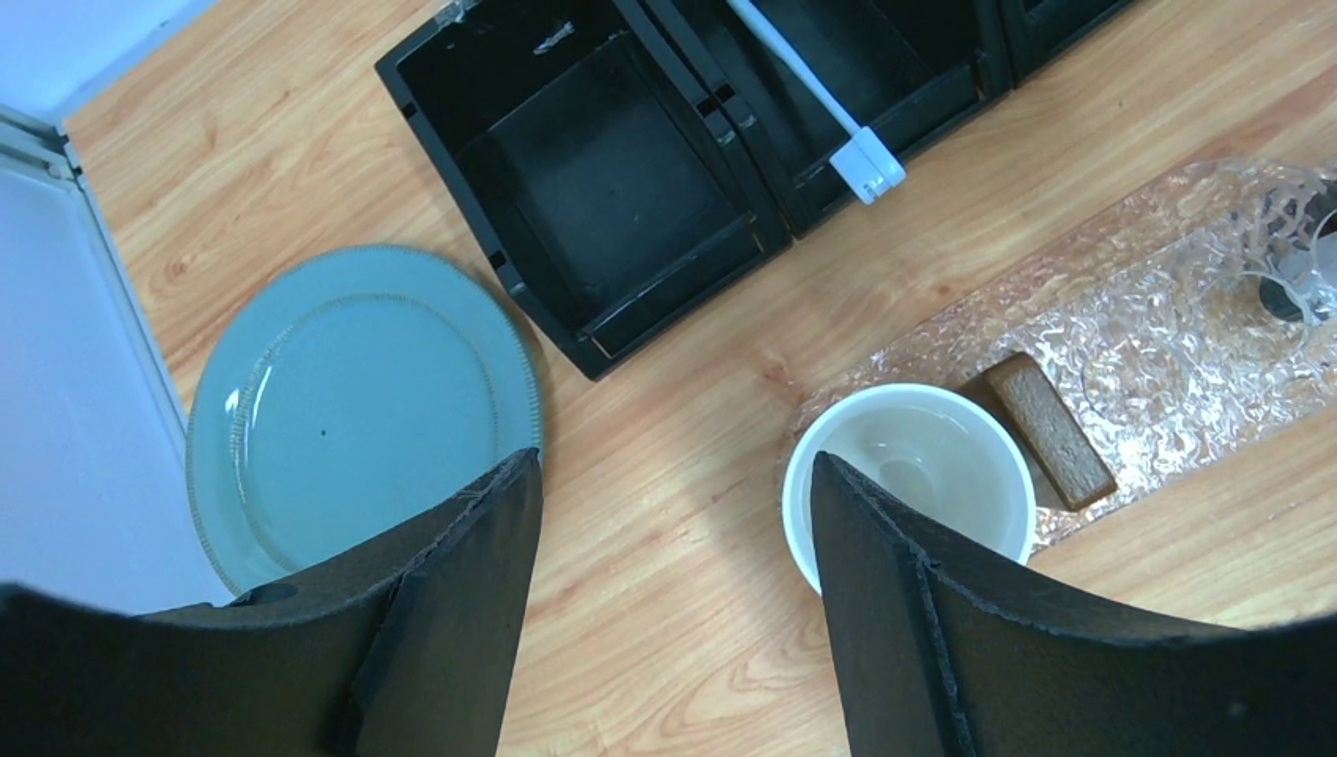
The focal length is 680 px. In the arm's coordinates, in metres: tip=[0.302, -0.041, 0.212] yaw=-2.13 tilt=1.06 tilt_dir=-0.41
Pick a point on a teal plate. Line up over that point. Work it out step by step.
Teal plate: at (369, 393)
Spot straight below the gripper: (773, 478)
Offset right in the image ≈ -0.228 m
Offset up in the image ≈ 0.045 m
Image right, in the arm's axes = (cos(yaw), sin(yaw)) = (cos(-2.13), sin(-2.13)) = (-0.531, -0.848)
Image up, in the arm's axes = (-sin(yaw), cos(yaw)) = (0.848, -0.531)
Move = offset right * image right + offset up * image up = -0.228 * (-0.531, -0.848) + 0.045 * (0.848, -0.531) = (0.159, 0.169) m
Target = tip + move = (0.302, -0.041) + (0.159, 0.169) = (0.461, 0.128) m
Distance to move = sqrt(0.159^2 + 0.169^2) = 0.232 m
Already lined up (within 0.02 m)? 0.232 >= 0.02, so no
